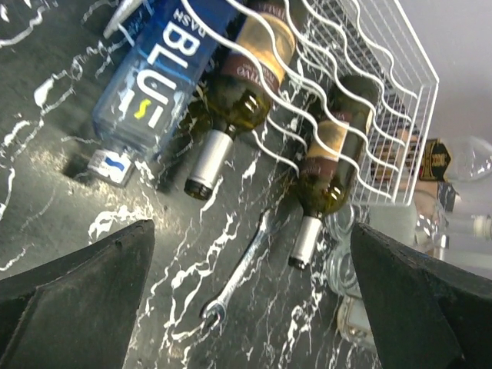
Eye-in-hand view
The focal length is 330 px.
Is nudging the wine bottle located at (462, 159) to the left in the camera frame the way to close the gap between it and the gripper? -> yes
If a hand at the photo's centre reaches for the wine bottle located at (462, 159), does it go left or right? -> right
